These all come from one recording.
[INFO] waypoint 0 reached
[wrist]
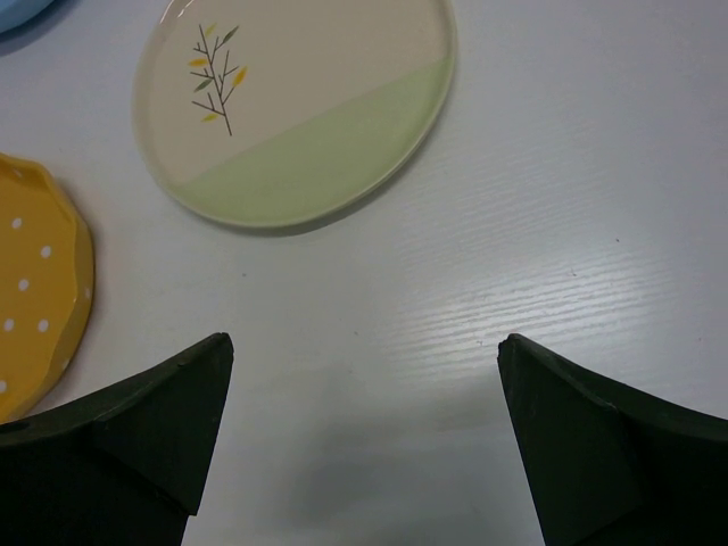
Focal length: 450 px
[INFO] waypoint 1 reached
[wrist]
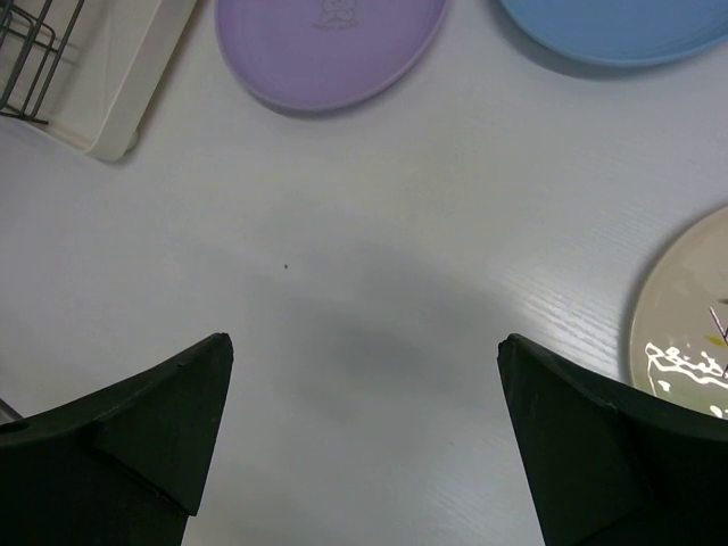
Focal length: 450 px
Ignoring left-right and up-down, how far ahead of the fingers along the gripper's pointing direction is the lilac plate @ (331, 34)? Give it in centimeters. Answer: approximately 31.0 cm
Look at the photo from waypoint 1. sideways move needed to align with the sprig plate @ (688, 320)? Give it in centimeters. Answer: right 20.2 cm
